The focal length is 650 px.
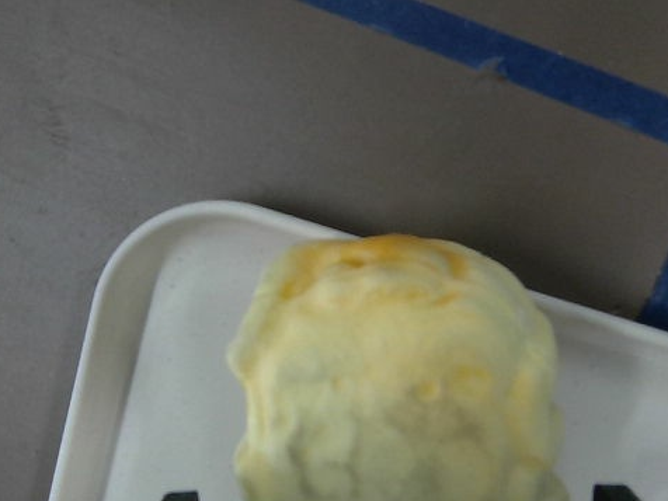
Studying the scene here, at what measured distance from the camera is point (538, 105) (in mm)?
156

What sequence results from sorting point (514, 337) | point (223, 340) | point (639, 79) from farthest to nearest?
1. point (223, 340)
2. point (639, 79)
3. point (514, 337)

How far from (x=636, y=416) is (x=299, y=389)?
8.8 centimetres

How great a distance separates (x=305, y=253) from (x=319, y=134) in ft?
0.138

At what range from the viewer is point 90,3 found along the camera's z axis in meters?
0.170

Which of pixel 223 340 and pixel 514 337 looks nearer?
pixel 514 337

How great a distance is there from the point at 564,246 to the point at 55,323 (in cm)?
13.7

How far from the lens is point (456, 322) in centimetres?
12.1

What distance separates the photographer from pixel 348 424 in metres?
0.123

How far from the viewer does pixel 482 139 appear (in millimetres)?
159

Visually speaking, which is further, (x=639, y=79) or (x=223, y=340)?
(x=223, y=340)

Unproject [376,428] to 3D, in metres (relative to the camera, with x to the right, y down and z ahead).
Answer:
(0.008, 0.034, 0.122)

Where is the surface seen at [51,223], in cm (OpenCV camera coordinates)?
(-7.7, -0.7, 17.9)

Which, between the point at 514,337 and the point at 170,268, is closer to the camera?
the point at 514,337

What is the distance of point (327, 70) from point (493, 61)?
0.040 m

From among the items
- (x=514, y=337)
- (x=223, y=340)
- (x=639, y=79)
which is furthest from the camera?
(x=223, y=340)

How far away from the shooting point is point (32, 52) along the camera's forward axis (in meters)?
0.174

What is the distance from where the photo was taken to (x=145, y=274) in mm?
171

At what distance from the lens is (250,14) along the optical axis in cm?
16.4

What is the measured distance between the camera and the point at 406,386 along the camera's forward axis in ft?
0.396

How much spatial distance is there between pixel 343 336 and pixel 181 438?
0.077 meters

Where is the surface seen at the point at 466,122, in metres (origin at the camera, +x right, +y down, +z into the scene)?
(0.032, -0.031, 0.159)
